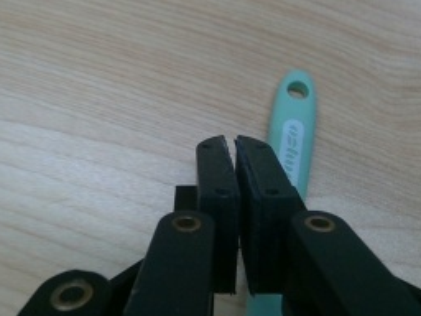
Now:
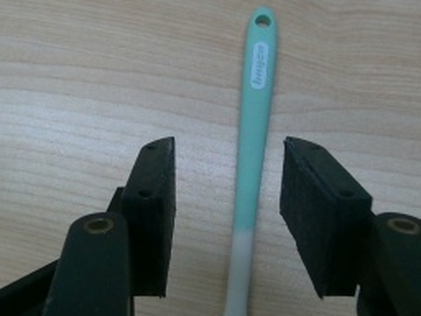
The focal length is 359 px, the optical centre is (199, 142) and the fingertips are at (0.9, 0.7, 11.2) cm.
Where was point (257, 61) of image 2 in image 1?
[287, 148]
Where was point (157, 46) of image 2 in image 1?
[146, 109]
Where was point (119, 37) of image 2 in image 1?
[95, 90]
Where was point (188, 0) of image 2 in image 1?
[196, 50]
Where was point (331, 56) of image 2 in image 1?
[389, 148]
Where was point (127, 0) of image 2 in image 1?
[113, 42]
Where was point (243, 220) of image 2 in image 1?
out of view
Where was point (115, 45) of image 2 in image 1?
[89, 101]
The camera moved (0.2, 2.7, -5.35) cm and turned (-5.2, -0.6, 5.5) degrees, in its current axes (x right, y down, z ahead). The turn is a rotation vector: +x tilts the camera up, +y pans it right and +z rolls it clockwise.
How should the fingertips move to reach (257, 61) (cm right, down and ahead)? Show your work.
In image 1: (287, 148)
Lens distortion: small
Corrected for the turn = (287, 148) rotated by (5.2, 0.6, -5.5) degrees = (290, 107)
Disparity in y = 107 − 61 = 46 px
Pixels from centre = 107 − 142 = -35 px
Depth = (focal length × move down − pixels from centre × move ahead) ÷ disparity = (359 × 2.7 − (-35) × (-5.35)) ÷ 46 = (969.3 − 187.25) ÷ 46 = 782.05 ÷ 46 = 17.0 cm
Right of the camera = (x − centre x) × depth ÷ focal length = (257 − 199) × 17.0 ÷ 359 = 2.7 cm
Down from the camera = (y − centre y) × depth ÷ focal length = (61 − 142) × 17.0 ÷ 359 = -3.8 cm
From the fingertips = (right, down, depth) − fingertips = (2.7, -3.8, 17.0) − (0.9, 0.7, 11.2) = (1.8, -4.5, 5.8) cm
If I closed now, would that point be between the fingertips? no
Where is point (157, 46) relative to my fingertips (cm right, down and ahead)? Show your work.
In image 1: (146, 109)
Lens distortion: small
Corrected for the turn = (146, 109) rotated by (5.2, 0.6, -5.5) degrees = (145, 81)
Disparity in y = 81 − 46 = 35 px
Pixels from centre = 81 − 142 = -61 px
Depth = (focal length × move down − pixels from centre × move ahead) ÷ disparity = (359 × 2.7 − (-61) × (-5.35)) ÷ 35 = (969.3 − 326.35) ÷ 35 = 642.95 ÷ 35 = 18.4 cm
Right of the camera = (x − centre x) × depth ÷ focal length = (157 − 199) × 18.4 ÷ 359 = -2.2 cm
Down from the camera = (y − centre y) × depth ÷ focal length = (46 − 142) × 18.4 ÷ 359 = -4.9 cm
From the fingertips = (right, down, depth) − fingertips = (-2.2, -4.9, 18.4) − (0.9, 0.7, 11.2) = (-3.1, -5.6, 7.2) cm
If I closed now, would that point be between the fingertips? no
